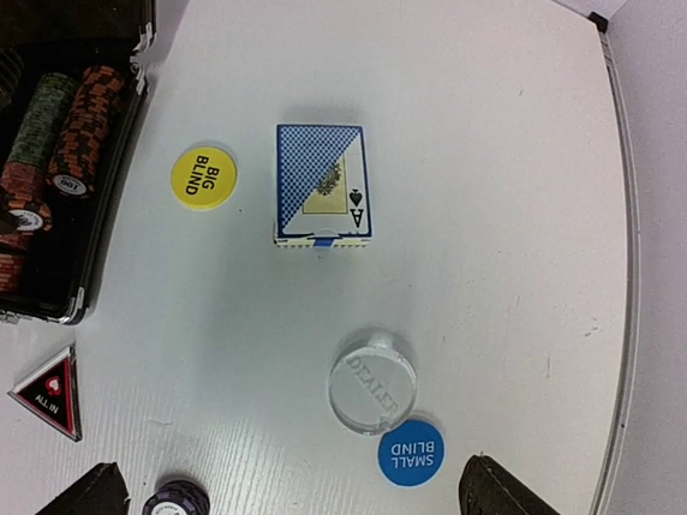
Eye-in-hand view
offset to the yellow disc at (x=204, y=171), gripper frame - left 64 mm / up 29 mm / forward 245 mm
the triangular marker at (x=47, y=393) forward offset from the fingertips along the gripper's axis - 139 mm
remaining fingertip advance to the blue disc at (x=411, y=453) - 125 mm
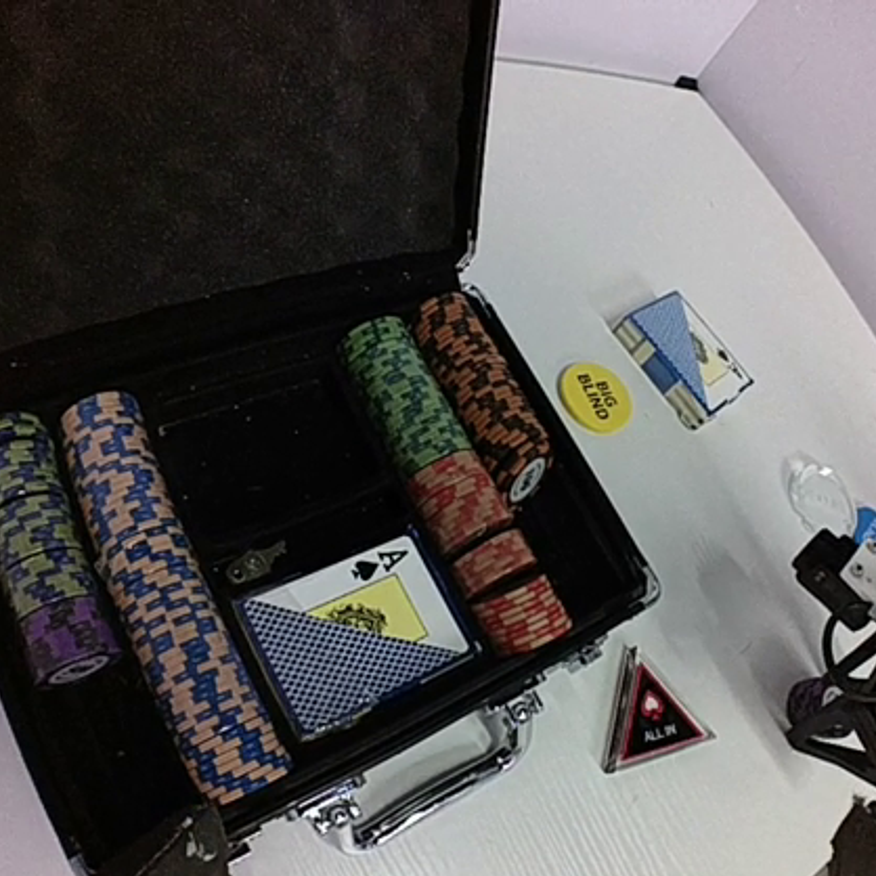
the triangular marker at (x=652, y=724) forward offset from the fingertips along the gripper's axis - 213 mm
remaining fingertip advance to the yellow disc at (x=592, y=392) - 367 mm
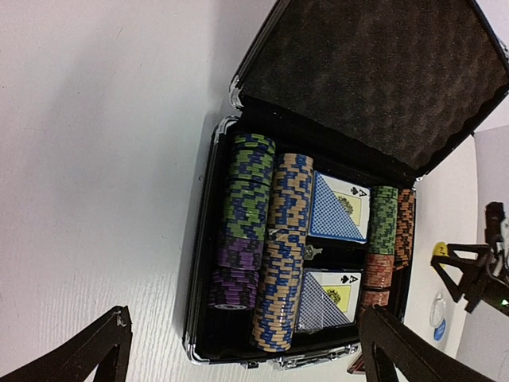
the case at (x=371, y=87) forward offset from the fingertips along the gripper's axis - 187 mm
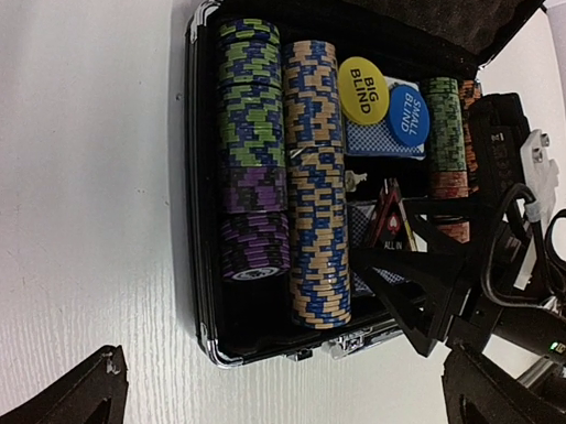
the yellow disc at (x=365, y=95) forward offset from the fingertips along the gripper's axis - 196 mm
